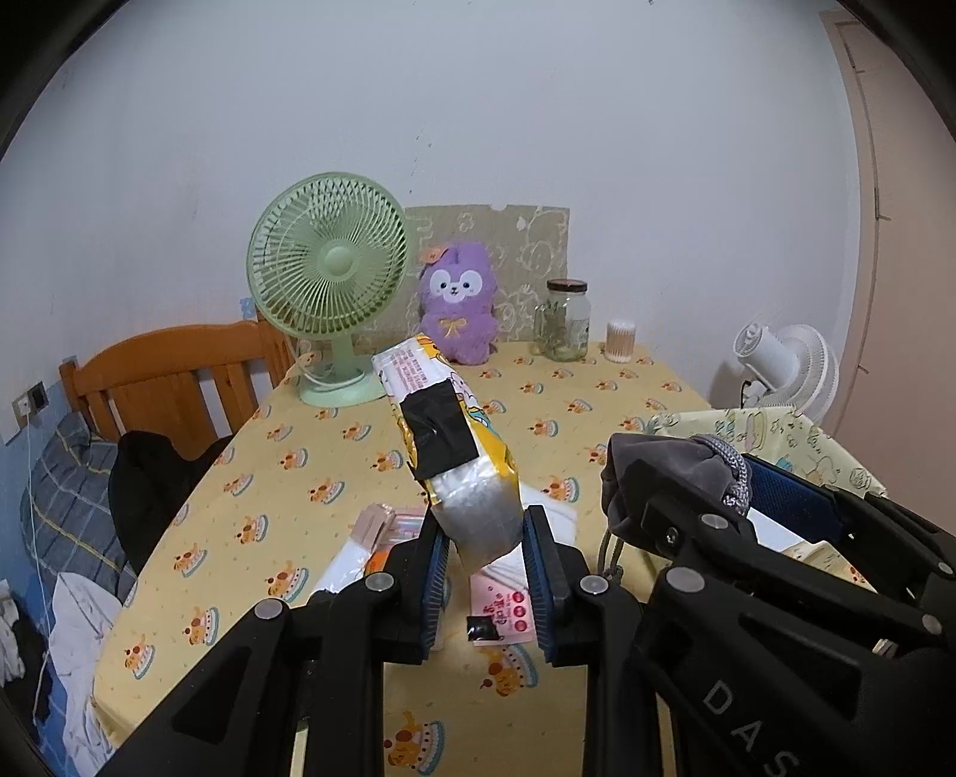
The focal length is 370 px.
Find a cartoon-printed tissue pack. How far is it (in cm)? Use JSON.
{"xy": [445, 431], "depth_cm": 10.1}
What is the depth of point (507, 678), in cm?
18.5
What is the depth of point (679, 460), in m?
0.112
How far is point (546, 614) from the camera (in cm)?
7.1
